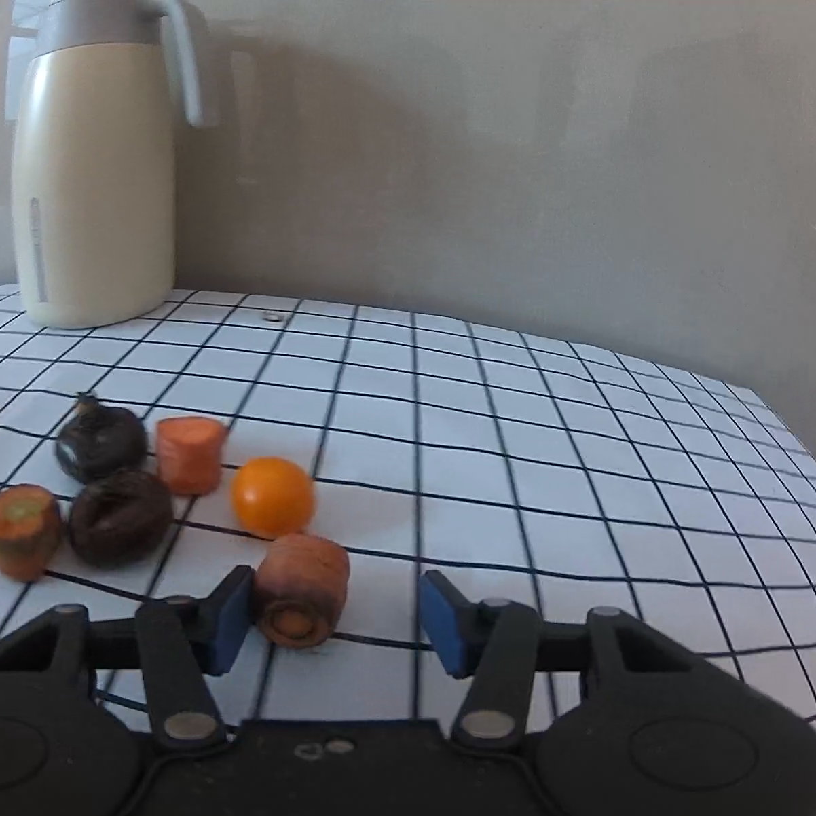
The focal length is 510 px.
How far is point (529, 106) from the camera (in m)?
0.319
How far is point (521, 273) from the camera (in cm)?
40.4
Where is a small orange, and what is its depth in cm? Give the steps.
Position in the image: (271, 488)
Endpoints: (232, 500), (314, 495)
Span in pixels = sqrt((314 - 232)**2 + (500 - 495)**2) = 82 px
Real span ~ 3.1 cm
Depth = focal length * real span / span in pixels = 510 * 3.1 / 82 = 19.3 cm
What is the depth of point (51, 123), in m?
0.249
